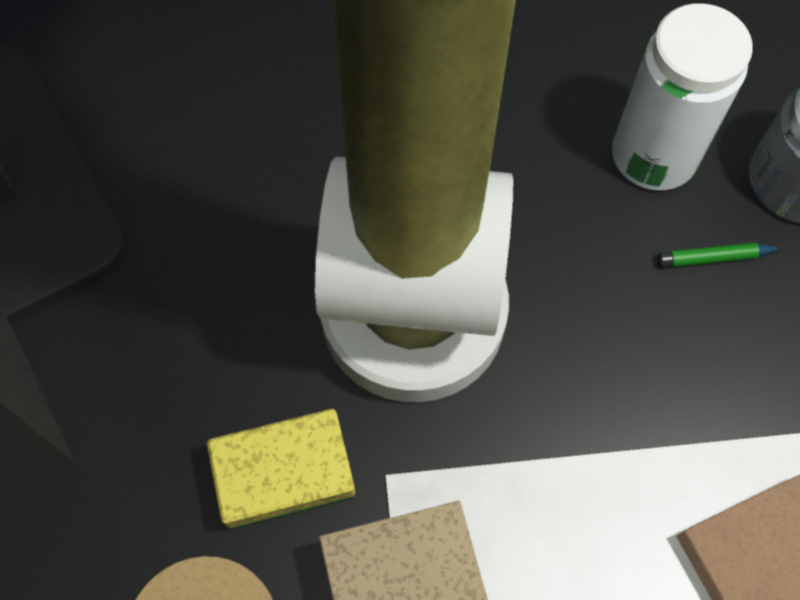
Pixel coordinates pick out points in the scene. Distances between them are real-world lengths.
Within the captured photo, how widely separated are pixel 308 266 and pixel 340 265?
0.546ft

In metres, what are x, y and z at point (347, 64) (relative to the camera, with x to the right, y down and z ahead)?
(-0.022, -0.099, 0.427)

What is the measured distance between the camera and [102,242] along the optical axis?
0.727 meters

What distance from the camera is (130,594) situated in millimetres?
641

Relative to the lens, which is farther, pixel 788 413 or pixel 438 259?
pixel 788 413

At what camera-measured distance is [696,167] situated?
2.422ft

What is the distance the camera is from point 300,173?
0.760 metres

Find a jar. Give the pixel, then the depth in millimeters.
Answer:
(681, 95), 643 millimeters

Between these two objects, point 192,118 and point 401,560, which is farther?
point 192,118

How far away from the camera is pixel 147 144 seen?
2.528 feet

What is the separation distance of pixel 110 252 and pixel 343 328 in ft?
0.606

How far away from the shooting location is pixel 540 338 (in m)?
0.708

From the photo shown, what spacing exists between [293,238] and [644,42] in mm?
324

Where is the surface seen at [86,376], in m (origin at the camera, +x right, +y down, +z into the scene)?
(-0.216, 0.053, 0.698)

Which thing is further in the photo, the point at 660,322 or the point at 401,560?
the point at 660,322

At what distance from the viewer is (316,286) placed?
22.64 inches

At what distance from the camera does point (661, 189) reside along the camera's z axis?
747 mm

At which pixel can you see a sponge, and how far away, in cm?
(280, 469), 64.5 cm

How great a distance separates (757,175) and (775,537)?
26.3 centimetres
